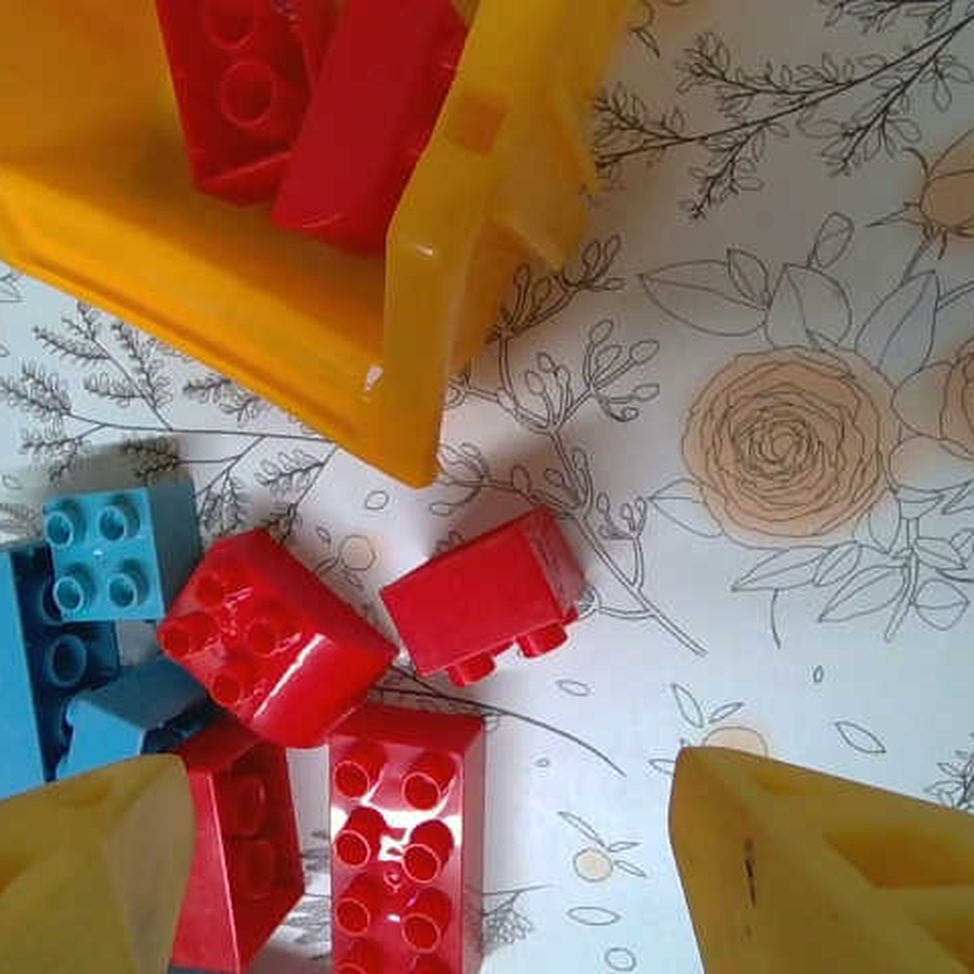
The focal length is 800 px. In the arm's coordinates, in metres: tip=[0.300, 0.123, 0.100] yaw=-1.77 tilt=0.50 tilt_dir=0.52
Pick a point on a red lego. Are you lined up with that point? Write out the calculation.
Red lego: pixel (504, 589)
Where the gripper would land: (537, 652)
Offset right in the image ≈ -0.006 m
Offset up in the image ≈ 0.012 m
Image right, in the arm's axes = (cos(yaw), sin(yaw)) = (cos(-1.77), sin(-1.77)) = (-0.198, -0.980)
Image up, in the arm's axes = (-sin(yaw), cos(yaw)) = (0.980, -0.198)
Move = offset right × image right + offset up × image up = -0.006 × (-0.198, -0.980) + 0.012 × (0.980, -0.198) = (0.013, 0.004) m
Target = tip + move = (0.300, 0.123) + (0.013, 0.004) = (0.313, 0.127) m
Length of the move = √(0.013² + 0.004²) = 0.014 m
Lined up (within 0.02 m)? 0.014 < 0.02, so yes
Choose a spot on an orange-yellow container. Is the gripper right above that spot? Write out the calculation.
Orange-yellow container: pixel (35, 110)
Where the gripper would land: (537, 652)
Offset right in the image ≈ -0.102 m
Offset up in the image ≈ 0.110 m
Image right, in the arm's axes = (cos(yaw), sin(yaw)) = (cos(-1.77), sin(-1.77)) = (-0.198, -0.980)
Image up, in the arm's axes = (-sin(yaw), cos(yaw)) = (0.980, -0.198)
Move = offset right × image right + offset up × image up = -0.102 × (-0.198, -0.980) + 0.110 × (0.980, -0.198) = (0.128, 0.078) m
Target = tip + move = (0.300, 0.123) + (0.128, 0.078) = (0.428, 0.201) m
Length of the move = √(0.128² + 0.078²) = 0.150 m
Lined up (within 0.02 m)? 0.150 ≥ 0.02, so no
